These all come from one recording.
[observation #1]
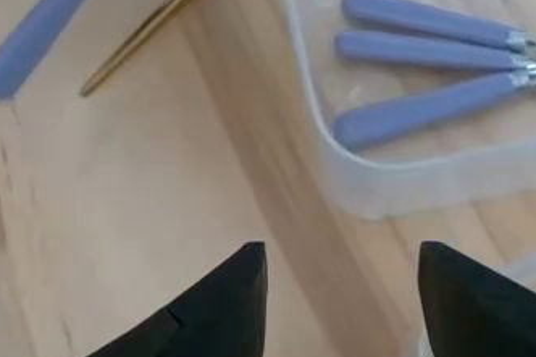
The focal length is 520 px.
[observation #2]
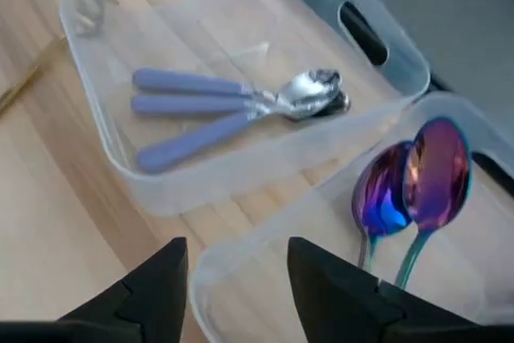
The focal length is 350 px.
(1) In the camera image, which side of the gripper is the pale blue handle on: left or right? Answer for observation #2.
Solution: left
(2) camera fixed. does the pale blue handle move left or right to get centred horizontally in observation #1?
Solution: left
